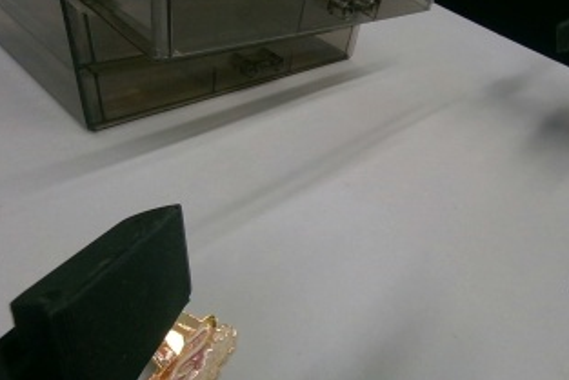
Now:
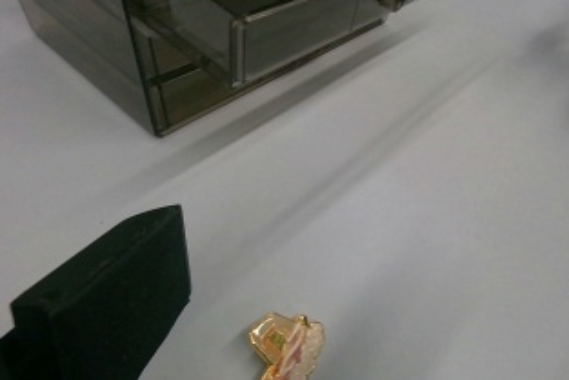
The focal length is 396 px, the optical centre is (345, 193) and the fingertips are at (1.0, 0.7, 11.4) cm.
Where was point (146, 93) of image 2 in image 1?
[78, 80]
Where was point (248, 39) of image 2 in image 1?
[173, 6]
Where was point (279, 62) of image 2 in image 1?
[214, 47]
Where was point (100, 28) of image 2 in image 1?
[38, 9]
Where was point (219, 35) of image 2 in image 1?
[143, 2]
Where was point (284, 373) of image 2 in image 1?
[176, 379]
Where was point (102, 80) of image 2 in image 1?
[41, 73]
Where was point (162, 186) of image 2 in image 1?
[83, 177]
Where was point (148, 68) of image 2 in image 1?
[82, 52]
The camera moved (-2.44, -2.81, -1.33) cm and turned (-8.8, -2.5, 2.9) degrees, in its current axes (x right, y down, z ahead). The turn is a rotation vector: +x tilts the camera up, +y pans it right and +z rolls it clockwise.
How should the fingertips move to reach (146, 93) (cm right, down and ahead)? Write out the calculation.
Same point in image 1: (78, 80)
Lens distortion: small
Corrected for the turn = (78, 80) rotated by (8.8, 2.5, -2.9) degrees = (82, 29)
Disparity in x = 82 - 146 = -64 px
Pixels from centre = 82 - 345 = -263 px
Depth = (focal length * move right - pixels from centre * move ahead) / disparity = (396 * (-2.44) - (-263) * (-1.33)) / (-64) = (-966.24 - 349.79) / (-64) = -1316.03 / (-64) = 20.6 cm
Right of the camera = (x - centre x) * depth / focal length = (146 - 345) * 20.6 / 396 = -10.4 cm
Down from the camera = (y - centre y) * depth / focal length = (93 - 193) * 20.6 / 396 = -5.2 cm
Offset = (right, down, depth) - fingertips = (-10.4, -5.2, 20.6) - (1.0, 0.7, 11.4) = (-11.4, -5.9, 9.2) cm
Between the fingers? no
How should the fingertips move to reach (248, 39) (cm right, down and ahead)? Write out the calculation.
Same point in image 1: (173, 6)
Lens distortion: small
Corrected for the turn = (173, 6) rotated by (8.8, 2.5, -2.9) degrees = (168, -61)
Disparity in y = -61 - 39 = -100 px
Pixels from centre = -61 - 193 = -254 px
Depth = (focal length * move down - pixels from centre * move ahead) / disparity = (396 * (-2.81) - (-254) * (-1.33)) / (-100) = (-1112.76 - 337.82) / (-100) = -1450.58 / (-100) = 14.5 cm
Right of the camera = (x - centre x) * depth / focal length = (248 - 345) * 14.5 / 396 = -3.6 cm
Down from the camera = (y - centre y) * depth / focal length = (39 - 193) * 14.5 / 396 = -5.6 cm
Offset = (right, down, depth) - fingertips = (-3.6, -5.6, 14.5) - (1.0, 0.7, 11.4) = (-4.6, -6.3, 3.1) cm
Between the fingers? no
